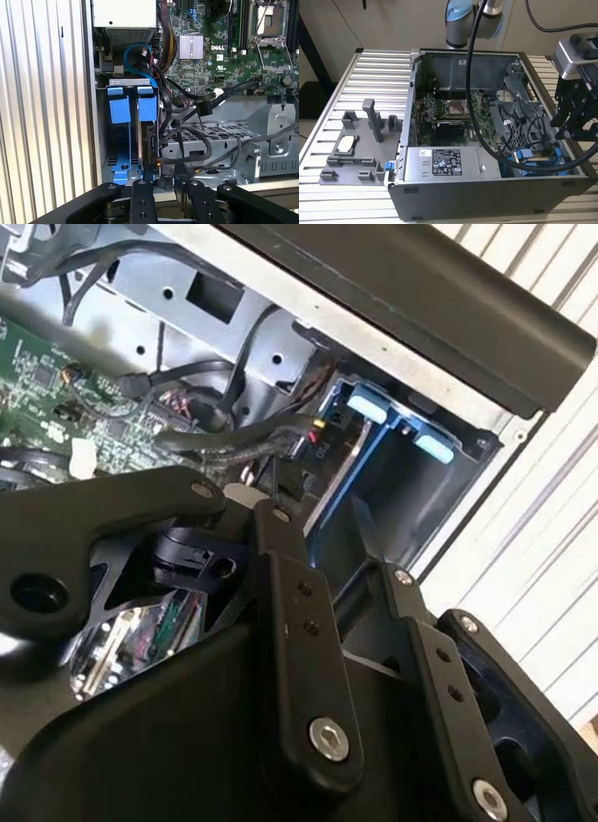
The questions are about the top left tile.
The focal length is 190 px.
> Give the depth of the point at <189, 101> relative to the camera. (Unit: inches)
13.7 inches.
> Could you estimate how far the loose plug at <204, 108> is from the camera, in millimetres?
176 millimetres.
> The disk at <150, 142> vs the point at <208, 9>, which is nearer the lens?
The disk at <150, 142>.
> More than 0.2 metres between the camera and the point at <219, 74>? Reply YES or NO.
YES.
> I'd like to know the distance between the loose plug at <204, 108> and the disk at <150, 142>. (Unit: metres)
0.077 metres.
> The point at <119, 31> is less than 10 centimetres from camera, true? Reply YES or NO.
NO.
